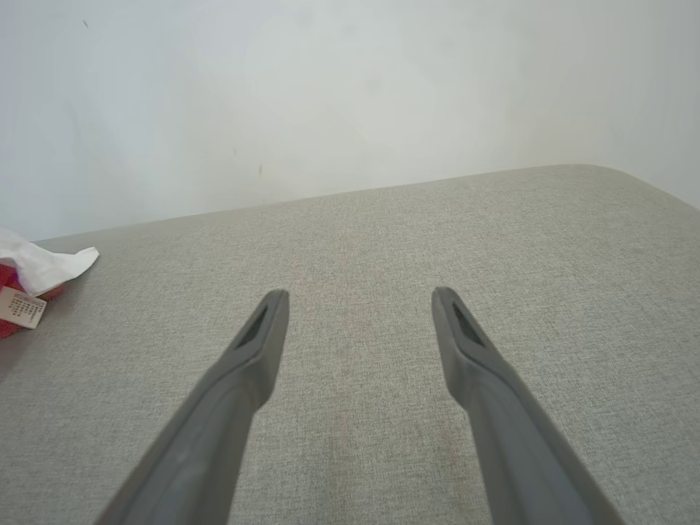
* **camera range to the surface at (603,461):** 15.2 cm
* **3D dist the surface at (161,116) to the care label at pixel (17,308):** 40.6 cm
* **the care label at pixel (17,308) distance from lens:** 27.6 cm
